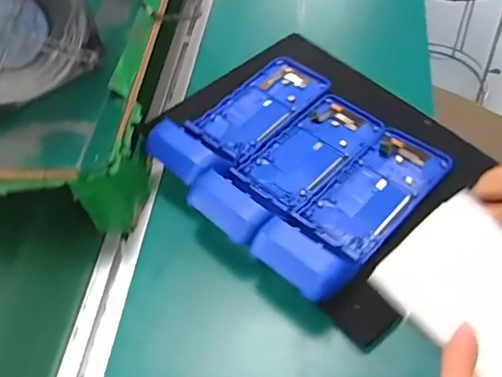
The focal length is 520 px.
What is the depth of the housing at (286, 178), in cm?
53.5
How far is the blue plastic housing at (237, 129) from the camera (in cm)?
57.9
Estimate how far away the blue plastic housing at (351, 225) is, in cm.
49.8
